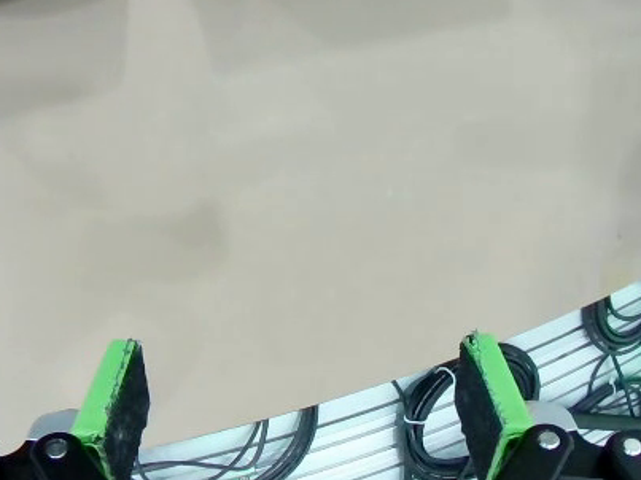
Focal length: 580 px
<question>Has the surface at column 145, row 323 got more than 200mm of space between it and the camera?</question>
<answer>Yes</answer>
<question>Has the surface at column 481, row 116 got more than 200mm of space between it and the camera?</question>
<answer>Yes</answer>
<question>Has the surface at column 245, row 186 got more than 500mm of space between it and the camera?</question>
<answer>No</answer>
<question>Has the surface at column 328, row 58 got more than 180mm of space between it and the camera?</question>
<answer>Yes</answer>
